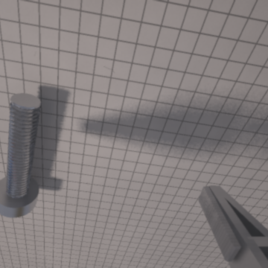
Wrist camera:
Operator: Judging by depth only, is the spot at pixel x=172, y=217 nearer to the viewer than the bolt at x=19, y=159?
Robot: No
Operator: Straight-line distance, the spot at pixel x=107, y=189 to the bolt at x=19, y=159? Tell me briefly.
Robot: Around 3.0 inches.
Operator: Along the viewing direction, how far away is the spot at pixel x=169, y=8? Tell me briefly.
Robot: 3.9 inches from the camera.
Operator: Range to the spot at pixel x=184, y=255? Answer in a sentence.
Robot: The camera is 9.3 inches from the spot at pixel x=184, y=255.
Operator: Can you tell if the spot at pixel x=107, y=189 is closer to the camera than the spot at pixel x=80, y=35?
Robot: No
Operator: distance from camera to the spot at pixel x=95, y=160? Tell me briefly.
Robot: Looks like 5.9 inches.
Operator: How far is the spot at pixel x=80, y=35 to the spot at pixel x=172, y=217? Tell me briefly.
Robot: About 6.7 inches apart.
